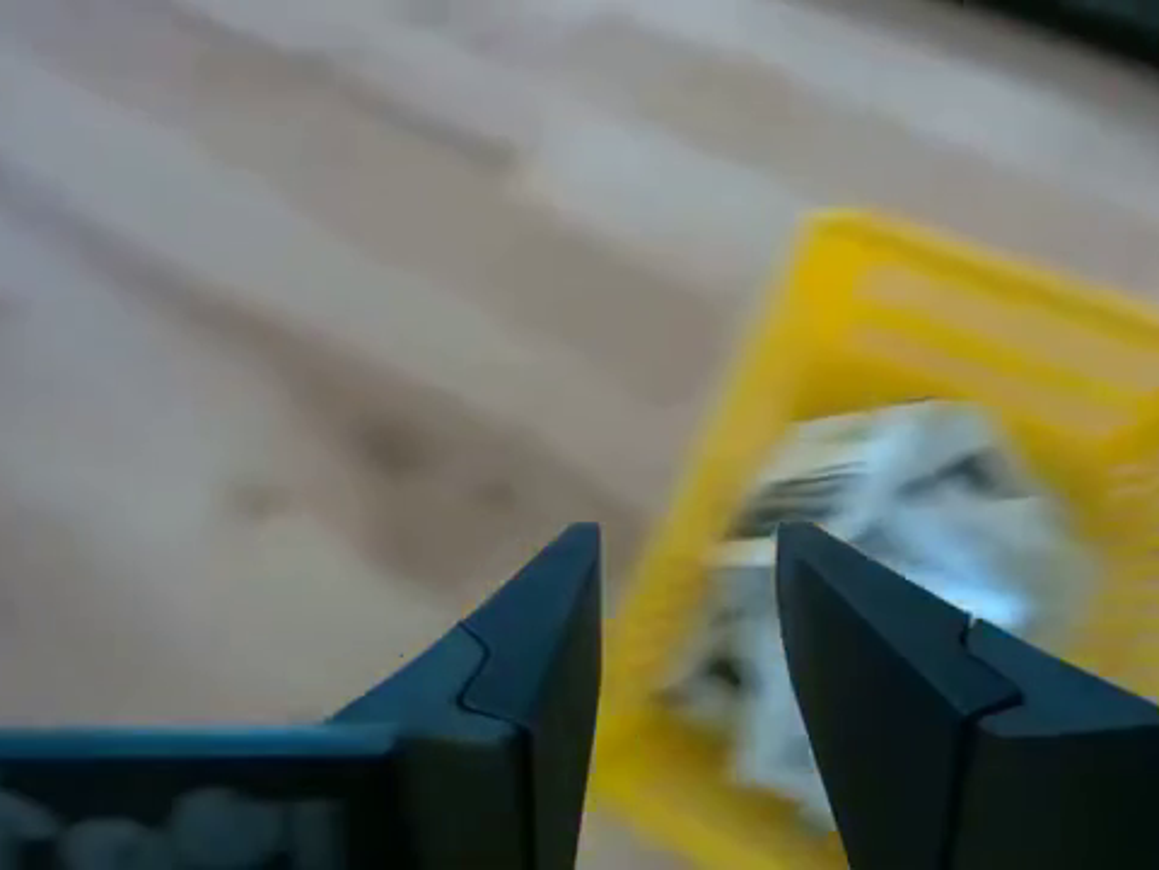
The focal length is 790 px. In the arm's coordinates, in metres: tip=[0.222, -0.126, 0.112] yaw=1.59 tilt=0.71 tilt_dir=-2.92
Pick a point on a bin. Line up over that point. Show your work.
Bin: pixel (998, 532)
Going straight down, the gripper lands at: (739, 627)
Gap right in the picture ≈ 0.067 m
Gap up in the picture ≈ 0.023 m
Picture right, in the arm's axes = (cos(yaw), sin(yaw)) = (cos(1.59), sin(1.59)) = (-0.019, 1.000)
Picture up, in the arm's axes = (-sin(yaw), cos(yaw)) = (-1.000, -0.019)
Move = gap right × picture right + gap up × picture up = 0.067 × (-0.019, 1.000) + 0.023 × (-1.000, -0.019) = (-0.024, 0.067) m
New position = tip + move = (0.222, -0.126) + (-0.024, 0.067) = (0.198, -0.059) m
Distance to move = √((-0.024)² + 0.067²) = 0.071 m
Lined up before the move (within 0.02 m)? 0.071 ≥ 0.02, so no
